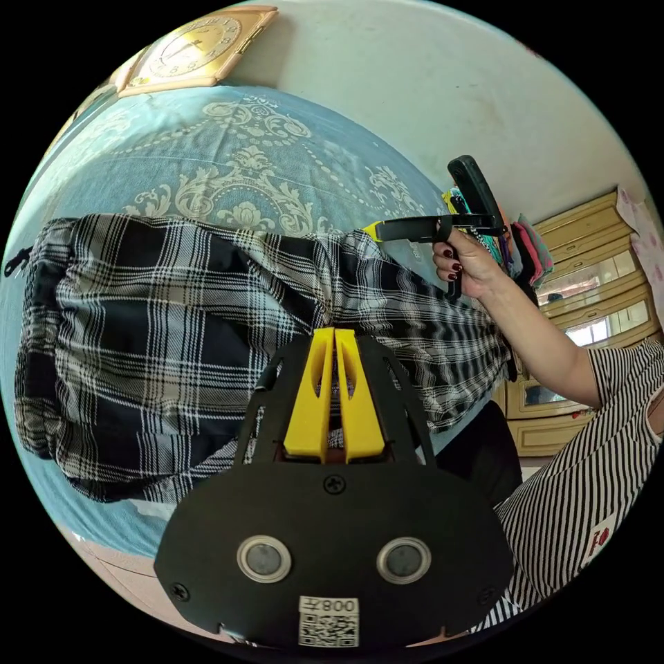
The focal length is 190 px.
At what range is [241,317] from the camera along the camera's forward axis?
0.175m

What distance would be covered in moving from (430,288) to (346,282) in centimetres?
24.8

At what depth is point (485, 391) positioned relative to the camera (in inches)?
18.75

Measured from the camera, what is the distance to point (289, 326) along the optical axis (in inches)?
7.86

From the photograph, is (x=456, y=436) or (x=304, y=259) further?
(x=456, y=436)

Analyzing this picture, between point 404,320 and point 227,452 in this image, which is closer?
point 227,452

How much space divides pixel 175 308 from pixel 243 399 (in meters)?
0.103

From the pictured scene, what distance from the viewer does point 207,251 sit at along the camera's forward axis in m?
0.158

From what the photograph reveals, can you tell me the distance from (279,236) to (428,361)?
0.316 m

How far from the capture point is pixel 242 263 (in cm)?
17.5

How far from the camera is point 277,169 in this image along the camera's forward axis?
25.9cm

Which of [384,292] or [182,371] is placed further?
[384,292]

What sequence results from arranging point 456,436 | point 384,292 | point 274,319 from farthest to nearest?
point 456,436, point 384,292, point 274,319

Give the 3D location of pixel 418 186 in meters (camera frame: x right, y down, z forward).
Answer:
(0.355, -0.654, 0.644)

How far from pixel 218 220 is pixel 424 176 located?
1.143 meters

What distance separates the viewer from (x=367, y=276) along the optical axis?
0.292 m

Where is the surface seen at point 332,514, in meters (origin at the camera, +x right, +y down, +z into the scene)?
(-0.001, 0.047, 0.040)

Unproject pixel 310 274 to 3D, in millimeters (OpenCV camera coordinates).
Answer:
(-30, -76, 226)

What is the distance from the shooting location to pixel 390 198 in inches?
17.74

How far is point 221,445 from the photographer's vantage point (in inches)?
5.41

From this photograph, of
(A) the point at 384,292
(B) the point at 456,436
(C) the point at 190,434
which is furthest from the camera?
(B) the point at 456,436

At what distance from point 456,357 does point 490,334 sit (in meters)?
0.467

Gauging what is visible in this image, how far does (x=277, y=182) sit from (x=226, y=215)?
0.399 feet
